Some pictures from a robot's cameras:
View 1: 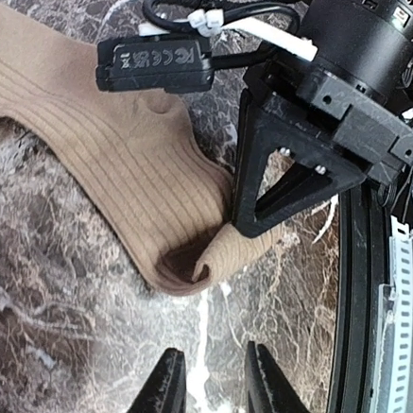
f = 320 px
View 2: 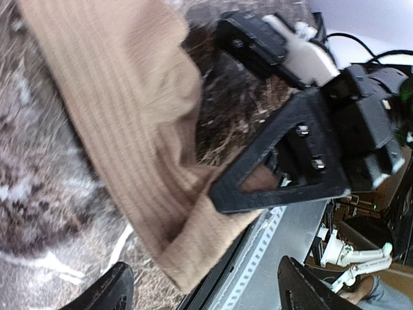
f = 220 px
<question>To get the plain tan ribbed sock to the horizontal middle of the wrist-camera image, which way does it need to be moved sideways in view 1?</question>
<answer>right</answer>
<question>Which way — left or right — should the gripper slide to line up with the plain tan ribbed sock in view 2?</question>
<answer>left</answer>
